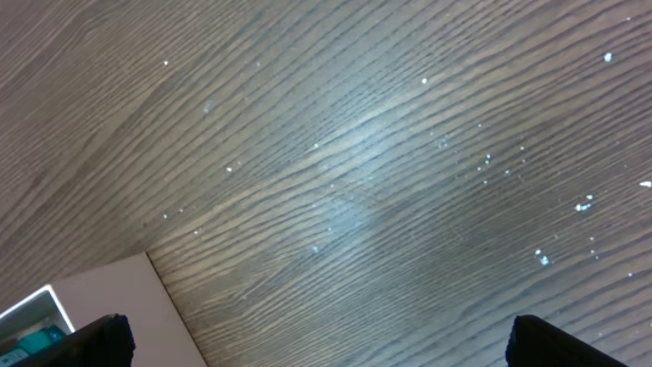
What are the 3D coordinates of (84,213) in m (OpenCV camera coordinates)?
(-0.231, 0.029, 0.369)

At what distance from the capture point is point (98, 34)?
35.7 cm

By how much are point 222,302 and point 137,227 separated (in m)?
0.106

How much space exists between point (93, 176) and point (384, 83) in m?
0.280

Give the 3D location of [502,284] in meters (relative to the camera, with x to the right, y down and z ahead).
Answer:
(0.131, 0.075, 0.296)

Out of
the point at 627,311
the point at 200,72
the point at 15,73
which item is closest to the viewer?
the point at 627,311

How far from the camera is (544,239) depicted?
0.946 ft

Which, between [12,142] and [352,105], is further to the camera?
[12,142]

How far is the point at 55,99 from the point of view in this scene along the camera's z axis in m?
0.370

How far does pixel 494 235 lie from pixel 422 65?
5.44 inches

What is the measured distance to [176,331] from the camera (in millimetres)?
341

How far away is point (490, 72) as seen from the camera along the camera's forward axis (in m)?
0.292

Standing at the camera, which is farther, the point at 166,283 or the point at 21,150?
the point at 21,150

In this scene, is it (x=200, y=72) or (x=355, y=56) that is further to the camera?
(x=200, y=72)

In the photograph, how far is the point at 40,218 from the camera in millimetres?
380

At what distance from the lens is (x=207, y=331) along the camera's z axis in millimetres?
348

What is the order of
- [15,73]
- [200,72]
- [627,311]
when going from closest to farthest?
[627,311] → [200,72] → [15,73]

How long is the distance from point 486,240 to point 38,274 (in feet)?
1.381

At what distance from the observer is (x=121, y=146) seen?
0.357m

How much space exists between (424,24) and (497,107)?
3.22 inches

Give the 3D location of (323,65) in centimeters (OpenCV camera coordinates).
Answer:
(-0.2, -9.4, 31.6)

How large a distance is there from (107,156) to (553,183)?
37.4 centimetres

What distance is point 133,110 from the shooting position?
1.158ft
